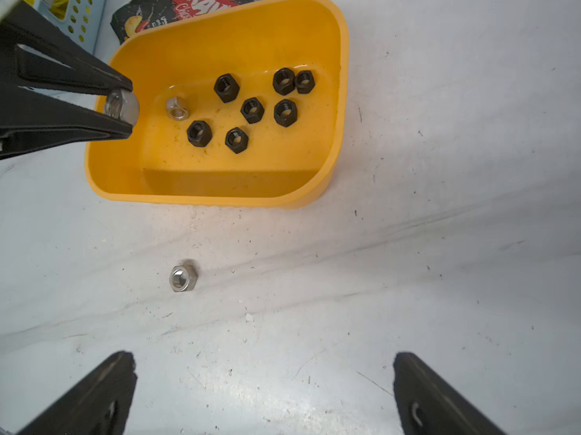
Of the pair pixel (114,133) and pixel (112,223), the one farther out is pixel (112,223).
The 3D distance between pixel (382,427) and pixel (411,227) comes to 14.0 cm.
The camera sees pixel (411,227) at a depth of 22.3 cm.
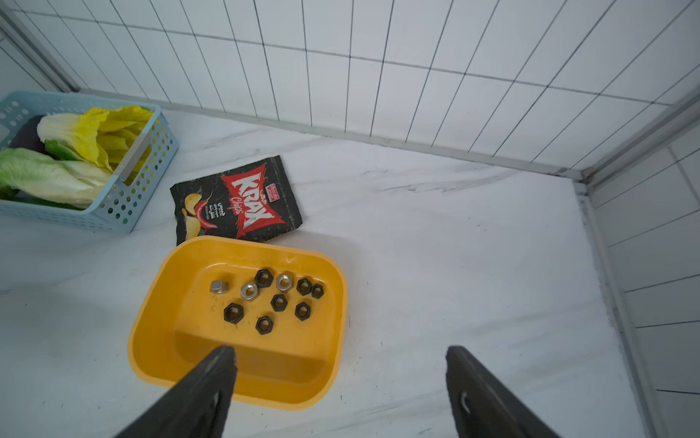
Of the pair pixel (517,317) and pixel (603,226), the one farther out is pixel (603,226).
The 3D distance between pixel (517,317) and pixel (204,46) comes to 68.6 cm.
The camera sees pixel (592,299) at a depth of 37.3 cm.
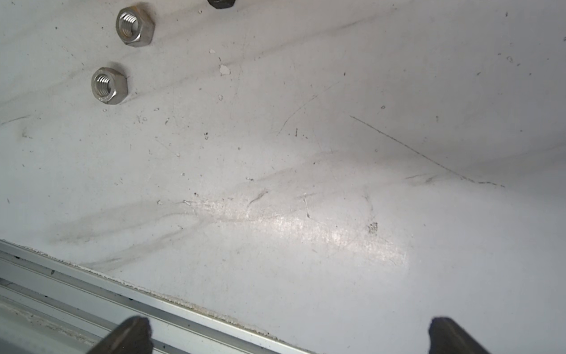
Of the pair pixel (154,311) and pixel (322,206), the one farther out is pixel (154,311).
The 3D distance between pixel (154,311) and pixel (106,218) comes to 8.7 cm.
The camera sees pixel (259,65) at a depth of 20.7 cm.
